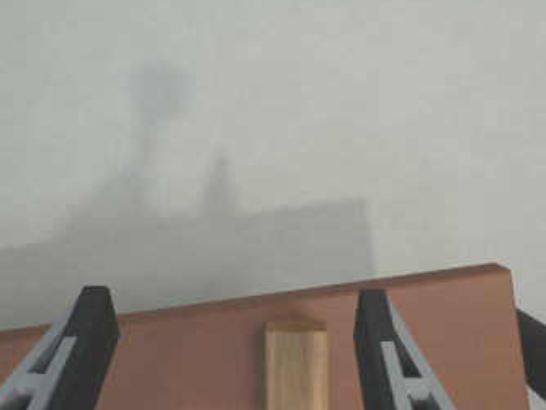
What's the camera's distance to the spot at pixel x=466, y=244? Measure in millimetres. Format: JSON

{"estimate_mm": 946}

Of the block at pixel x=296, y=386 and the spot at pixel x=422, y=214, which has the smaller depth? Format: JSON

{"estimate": "block at pixel x=296, y=386"}

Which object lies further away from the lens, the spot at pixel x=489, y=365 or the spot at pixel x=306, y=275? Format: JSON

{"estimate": "spot at pixel x=306, y=275"}

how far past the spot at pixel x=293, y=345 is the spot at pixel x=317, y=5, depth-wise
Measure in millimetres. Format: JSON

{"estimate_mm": 606}

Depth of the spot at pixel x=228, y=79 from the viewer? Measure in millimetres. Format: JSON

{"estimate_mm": 937}

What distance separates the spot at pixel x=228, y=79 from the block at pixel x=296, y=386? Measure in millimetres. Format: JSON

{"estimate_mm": 719}

